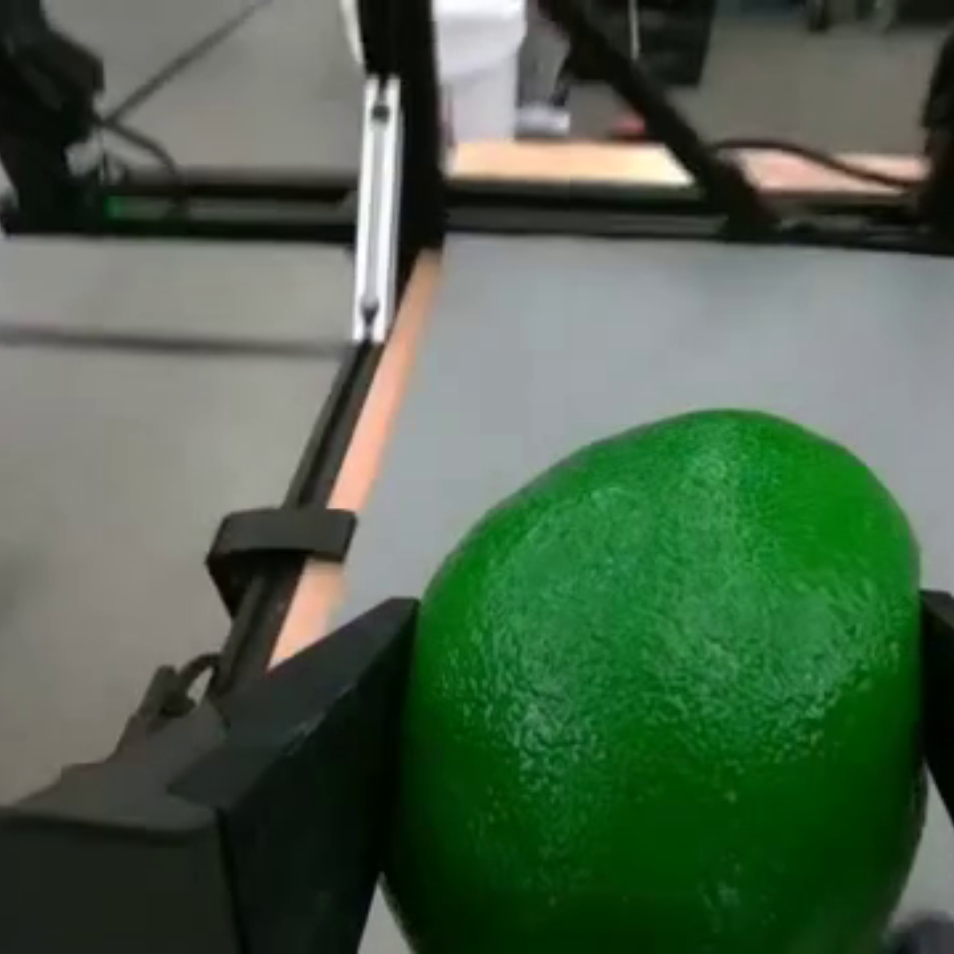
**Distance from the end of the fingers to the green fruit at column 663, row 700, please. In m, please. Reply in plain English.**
About 0.032 metres.

